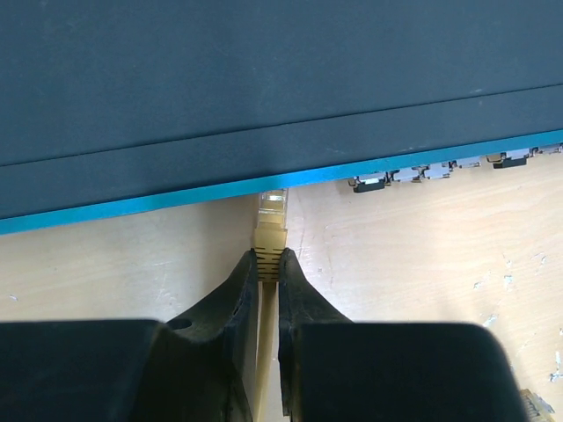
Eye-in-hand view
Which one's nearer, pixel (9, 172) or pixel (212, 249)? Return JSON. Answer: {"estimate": "pixel (9, 172)"}
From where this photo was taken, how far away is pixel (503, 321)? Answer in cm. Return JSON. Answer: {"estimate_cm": 17.9}
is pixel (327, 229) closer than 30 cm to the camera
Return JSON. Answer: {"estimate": true}
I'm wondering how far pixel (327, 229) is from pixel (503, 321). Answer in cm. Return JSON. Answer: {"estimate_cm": 10.7}
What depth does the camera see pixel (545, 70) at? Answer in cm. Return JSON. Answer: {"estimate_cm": 12.3}
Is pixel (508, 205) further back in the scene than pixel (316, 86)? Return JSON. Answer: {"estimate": true}
